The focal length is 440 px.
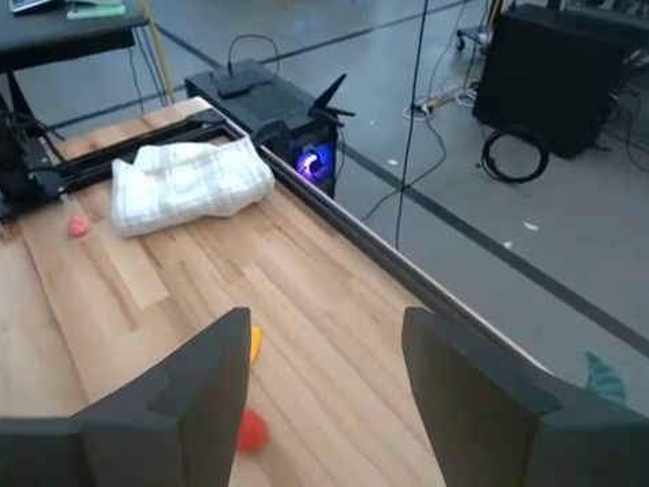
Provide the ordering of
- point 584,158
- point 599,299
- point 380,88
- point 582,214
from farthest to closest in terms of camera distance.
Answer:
1. point 380,88
2. point 584,158
3. point 582,214
4. point 599,299

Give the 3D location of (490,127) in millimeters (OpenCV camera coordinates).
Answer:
(930, -653, 2549)

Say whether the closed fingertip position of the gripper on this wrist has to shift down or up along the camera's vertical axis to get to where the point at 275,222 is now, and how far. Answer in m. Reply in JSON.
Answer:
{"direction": "up", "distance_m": 0.051}

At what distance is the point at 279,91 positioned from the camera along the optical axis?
1347 millimetres

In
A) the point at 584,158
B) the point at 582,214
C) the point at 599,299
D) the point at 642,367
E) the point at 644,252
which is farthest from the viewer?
the point at 584,158

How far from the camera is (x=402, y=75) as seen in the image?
3038 mm

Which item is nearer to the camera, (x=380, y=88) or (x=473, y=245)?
(x=473, y=245)

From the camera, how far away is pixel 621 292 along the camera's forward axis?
169.3 cm

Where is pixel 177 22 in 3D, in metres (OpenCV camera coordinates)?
(-1.302, -1.960, 3.787)

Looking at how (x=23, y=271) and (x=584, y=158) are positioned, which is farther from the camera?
(x=584, y=158)

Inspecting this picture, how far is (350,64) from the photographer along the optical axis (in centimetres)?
317.9

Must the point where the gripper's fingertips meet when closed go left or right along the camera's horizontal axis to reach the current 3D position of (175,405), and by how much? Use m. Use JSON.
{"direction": "left", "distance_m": 0.023}

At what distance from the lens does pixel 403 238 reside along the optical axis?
188.3 cm

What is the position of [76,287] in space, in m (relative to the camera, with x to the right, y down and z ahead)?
(-0.336, 0.060, 0.567)

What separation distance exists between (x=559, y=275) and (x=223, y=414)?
191.5 centimetres

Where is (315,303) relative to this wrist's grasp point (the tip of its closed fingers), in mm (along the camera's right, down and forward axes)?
(-14, 58, 452)

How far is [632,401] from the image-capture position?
138.8 cm

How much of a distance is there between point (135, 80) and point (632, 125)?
3.07m

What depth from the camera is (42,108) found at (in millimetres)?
2702

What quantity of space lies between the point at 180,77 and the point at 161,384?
3284 mm

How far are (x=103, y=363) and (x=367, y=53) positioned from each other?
3274 mm

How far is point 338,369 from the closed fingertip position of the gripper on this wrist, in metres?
0.41

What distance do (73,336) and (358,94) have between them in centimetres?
262.9

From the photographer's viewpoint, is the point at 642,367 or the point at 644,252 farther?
the point at 644,252

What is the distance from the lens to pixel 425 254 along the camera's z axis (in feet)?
5.97

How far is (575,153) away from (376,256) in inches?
83.73

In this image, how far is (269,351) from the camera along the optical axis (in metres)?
0.51
